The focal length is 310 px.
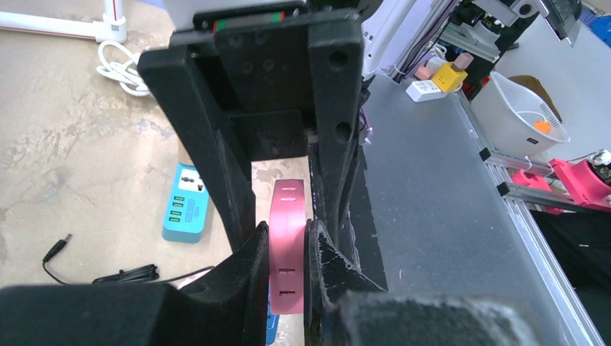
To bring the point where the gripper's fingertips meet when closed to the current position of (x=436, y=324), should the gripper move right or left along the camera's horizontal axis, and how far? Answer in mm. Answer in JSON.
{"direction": "right", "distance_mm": 21}

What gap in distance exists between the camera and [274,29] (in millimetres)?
120

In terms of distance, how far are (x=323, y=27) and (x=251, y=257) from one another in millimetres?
86

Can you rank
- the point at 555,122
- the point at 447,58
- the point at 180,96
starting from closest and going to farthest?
the point at 180,96, the point at 447,58, the point at 555,122

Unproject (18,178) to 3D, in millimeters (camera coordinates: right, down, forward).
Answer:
(-354, 3, 371)

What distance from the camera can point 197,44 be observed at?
0.127m

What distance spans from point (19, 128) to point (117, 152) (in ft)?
0.387

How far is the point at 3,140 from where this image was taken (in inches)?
15.37

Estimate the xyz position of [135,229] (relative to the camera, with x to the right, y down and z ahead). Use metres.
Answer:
(-0.223, 0.068, 0.390)

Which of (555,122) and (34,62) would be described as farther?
(555,122)

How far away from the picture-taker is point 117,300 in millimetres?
33

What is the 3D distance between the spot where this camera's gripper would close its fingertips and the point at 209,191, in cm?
4.4

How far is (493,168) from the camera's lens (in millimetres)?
817

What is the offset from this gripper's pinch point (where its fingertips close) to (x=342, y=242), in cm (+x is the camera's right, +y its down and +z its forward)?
(5.9, 8.3, 34.8)

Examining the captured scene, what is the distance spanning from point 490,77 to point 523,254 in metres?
0.808

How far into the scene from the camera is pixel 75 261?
1.132 ft

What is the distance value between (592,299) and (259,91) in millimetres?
963

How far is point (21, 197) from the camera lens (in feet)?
1.183

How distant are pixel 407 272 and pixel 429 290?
0.047 meters

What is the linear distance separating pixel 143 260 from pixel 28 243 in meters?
0.118

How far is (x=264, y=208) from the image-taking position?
48.3 cm

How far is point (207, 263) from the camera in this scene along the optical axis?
1.317ft

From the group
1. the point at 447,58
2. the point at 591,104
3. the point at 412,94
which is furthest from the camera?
the point at 591,104

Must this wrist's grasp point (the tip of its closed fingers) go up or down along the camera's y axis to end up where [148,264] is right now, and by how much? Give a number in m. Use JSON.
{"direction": "down", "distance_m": 0.081}

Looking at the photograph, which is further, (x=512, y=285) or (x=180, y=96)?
(x=512, y=285)

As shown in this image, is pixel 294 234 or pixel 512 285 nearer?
pixel 294 234

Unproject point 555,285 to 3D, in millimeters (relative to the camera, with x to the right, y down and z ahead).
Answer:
(508, 226, 633)
